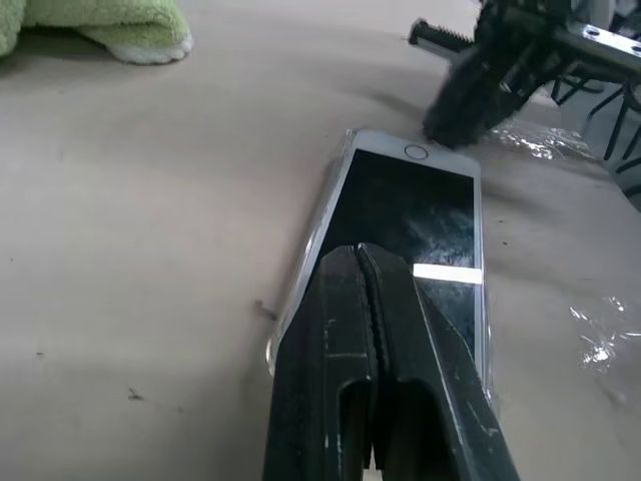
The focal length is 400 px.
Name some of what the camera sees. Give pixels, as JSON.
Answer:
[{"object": "clear plastic phone case", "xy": [300, 292]}]

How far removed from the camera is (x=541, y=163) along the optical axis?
219 mm

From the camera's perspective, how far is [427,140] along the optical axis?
0.209 m

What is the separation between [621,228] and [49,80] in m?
0.282

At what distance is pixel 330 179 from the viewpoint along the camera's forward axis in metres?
0.168

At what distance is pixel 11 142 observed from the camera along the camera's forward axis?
0.484 feet

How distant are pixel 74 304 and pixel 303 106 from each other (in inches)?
5.88

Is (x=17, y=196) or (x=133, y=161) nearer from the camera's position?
(x=17, y=196)

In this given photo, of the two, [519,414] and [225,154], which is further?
[225,154]

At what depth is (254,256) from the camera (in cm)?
13.3

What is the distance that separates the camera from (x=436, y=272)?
14.1 cm

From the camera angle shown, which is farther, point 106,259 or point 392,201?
point 392,201

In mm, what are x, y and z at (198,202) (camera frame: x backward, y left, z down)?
(-145, 45, -15)

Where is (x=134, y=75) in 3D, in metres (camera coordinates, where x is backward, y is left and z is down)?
(-0.201, 0.097, -0.086)

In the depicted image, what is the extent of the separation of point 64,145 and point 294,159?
92 millimetres

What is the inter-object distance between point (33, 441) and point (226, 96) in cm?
16.9

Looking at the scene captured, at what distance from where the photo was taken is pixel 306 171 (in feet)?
0.562

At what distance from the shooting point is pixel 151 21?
0.198 meters
